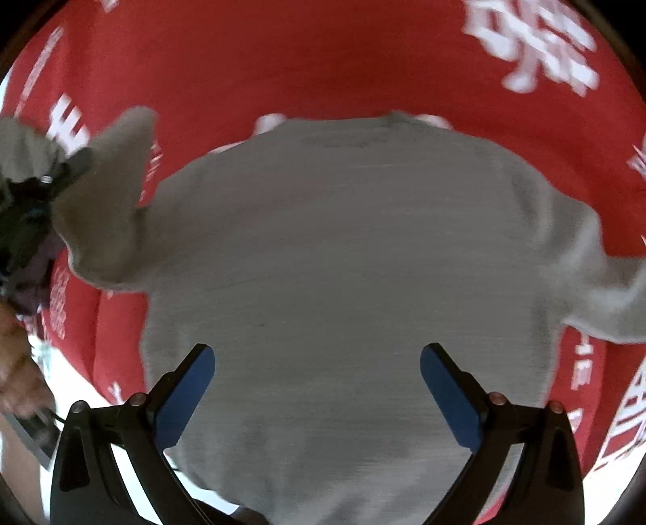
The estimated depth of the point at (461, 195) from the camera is 18 centimeters.
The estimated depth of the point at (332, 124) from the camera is 24 centimeters.
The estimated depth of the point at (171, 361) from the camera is 21 centimeters.
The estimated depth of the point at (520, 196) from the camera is 17 centimeters.
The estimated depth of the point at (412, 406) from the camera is 16 centimeters.
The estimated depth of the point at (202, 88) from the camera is 22 centimeters.
